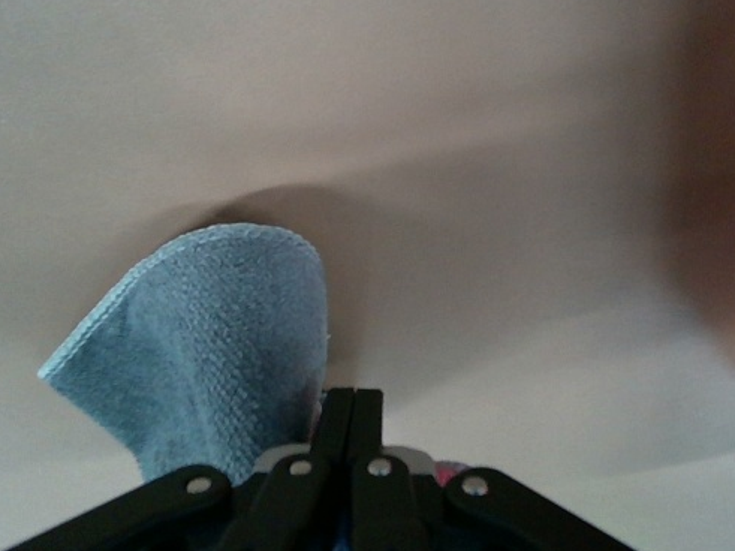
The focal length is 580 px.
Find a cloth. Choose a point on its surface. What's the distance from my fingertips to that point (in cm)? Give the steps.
Where the fingertips would meet: pixel (357, 424), depth ≈ 16.4 cm
Cloth: pixel (205, 337), depth ≈ 17.0 cm
Ahead = object depth - fingertip depth = 17.0 - 16.4 = 0.6 cm
Right of the fingertips ≈ -4.5 cm
Down from the fingertips ≈ -2.3 cm
Distance = √(ahead² + right² + down²) = √(0.6² + (-4.5)² + (-2.3)²) = 5.1 cm
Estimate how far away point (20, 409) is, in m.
0.253
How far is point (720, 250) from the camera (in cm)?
23.9
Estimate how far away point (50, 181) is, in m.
0.194
